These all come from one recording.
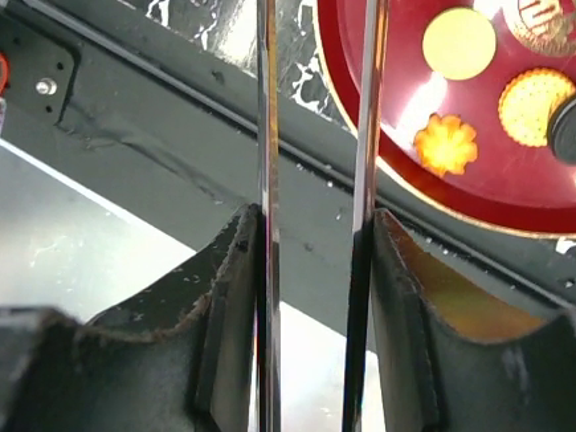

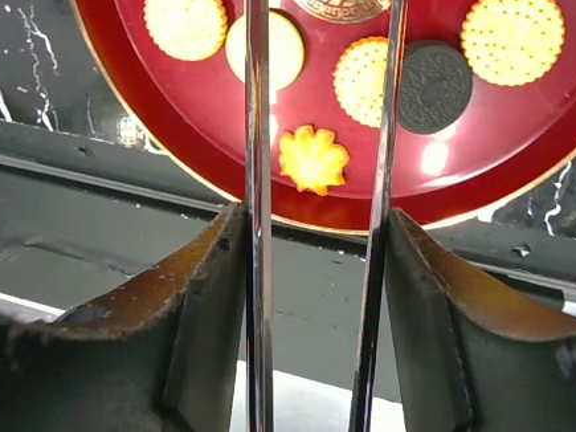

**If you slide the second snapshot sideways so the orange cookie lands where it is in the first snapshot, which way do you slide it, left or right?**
right

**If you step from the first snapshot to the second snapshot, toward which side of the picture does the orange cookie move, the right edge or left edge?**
left edge

